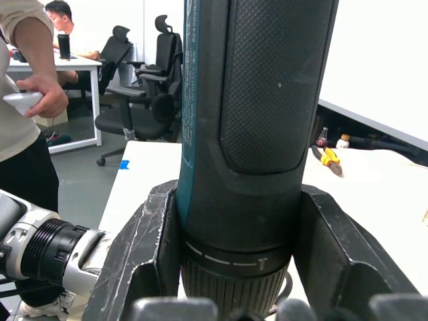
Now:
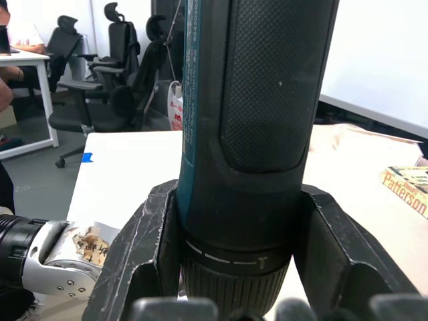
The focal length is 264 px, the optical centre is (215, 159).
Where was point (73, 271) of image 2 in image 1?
hidden
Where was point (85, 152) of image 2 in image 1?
[124, 159]
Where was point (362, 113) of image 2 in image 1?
[408, 140]
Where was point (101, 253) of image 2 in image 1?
hidden
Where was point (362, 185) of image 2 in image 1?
[398, 221]
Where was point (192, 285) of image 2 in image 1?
on the gripper
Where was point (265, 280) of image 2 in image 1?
on the gripper
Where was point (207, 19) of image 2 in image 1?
on the gripper
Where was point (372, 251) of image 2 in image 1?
on the gripper
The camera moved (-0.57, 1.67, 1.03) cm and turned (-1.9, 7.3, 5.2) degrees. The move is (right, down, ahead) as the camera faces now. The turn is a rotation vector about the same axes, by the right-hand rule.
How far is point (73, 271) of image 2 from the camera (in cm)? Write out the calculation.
In image 1: hidden, so can't triangulate
Estimated depth ≈ 19.5 cm
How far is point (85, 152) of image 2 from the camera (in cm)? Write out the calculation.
In image 1: (124, 159)
Lens distortion: small
With the camera's turn undone = (124, 159) rotated by (1.9, -7.3, -5.2) degrees = (84, 160)
Shift in y = 160 − 152 = 8 px, too small to triangulate
Estimated depth ≈ 52.6 cm
